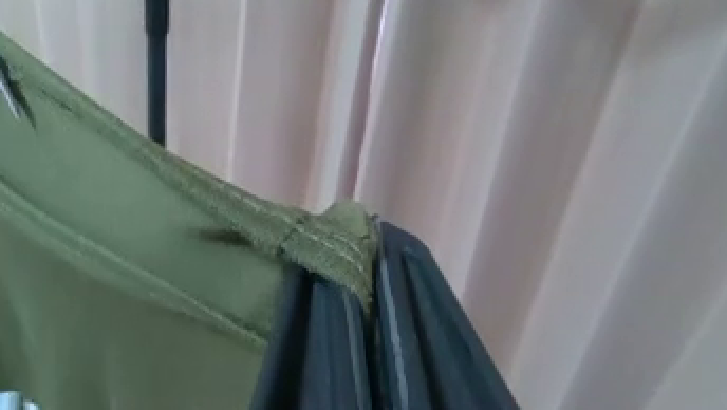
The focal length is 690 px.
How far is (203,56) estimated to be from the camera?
1018 mm

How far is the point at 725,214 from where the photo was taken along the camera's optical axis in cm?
76.0

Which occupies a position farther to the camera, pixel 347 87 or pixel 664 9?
pixel 347 87

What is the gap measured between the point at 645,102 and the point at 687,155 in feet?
0.23

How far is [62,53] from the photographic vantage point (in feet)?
3.83

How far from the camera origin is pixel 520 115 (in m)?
0.82

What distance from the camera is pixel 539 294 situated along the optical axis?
921 mm

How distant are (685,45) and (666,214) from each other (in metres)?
0.18

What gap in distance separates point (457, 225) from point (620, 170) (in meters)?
0.22

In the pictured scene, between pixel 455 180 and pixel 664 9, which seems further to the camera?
pixel 455 180

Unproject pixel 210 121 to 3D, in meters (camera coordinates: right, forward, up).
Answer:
(-0.237, 1.074, 0.128)

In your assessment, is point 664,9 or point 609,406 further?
point 609,406

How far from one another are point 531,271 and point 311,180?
33.5 centimetres

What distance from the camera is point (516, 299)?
3.068 ft

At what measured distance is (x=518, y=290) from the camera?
0.93 metres

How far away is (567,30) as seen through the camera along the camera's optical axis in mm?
760

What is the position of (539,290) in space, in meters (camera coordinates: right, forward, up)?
(0.231, 0.920, -0.114)

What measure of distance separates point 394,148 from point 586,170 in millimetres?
240

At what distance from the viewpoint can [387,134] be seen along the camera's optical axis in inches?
35.98

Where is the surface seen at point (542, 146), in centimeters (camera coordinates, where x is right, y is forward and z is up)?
(20.5, 82.5, 6.5)

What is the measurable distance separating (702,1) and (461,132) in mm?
287
